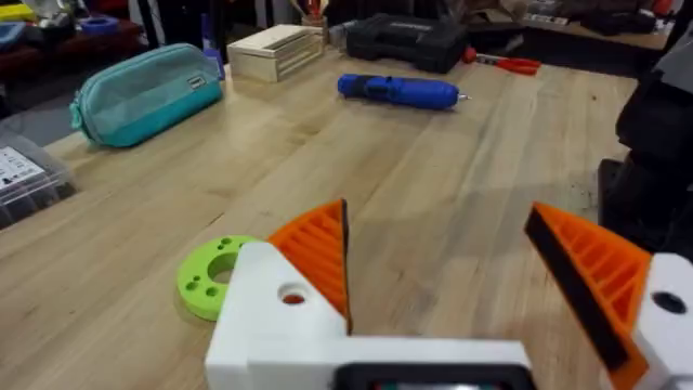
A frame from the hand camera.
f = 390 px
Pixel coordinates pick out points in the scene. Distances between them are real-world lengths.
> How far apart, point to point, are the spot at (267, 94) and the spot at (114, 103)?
That's roughly 25.4cm.
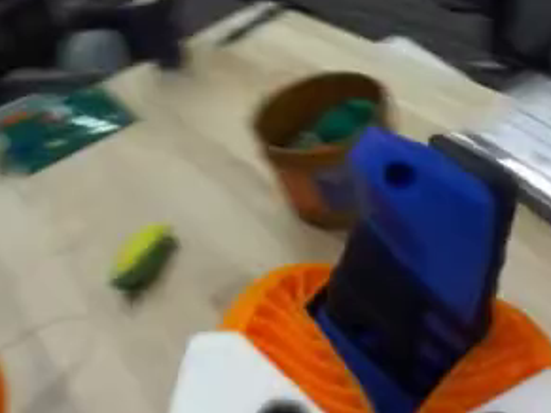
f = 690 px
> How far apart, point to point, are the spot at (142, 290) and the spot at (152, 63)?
That's roughly 47.5cm.
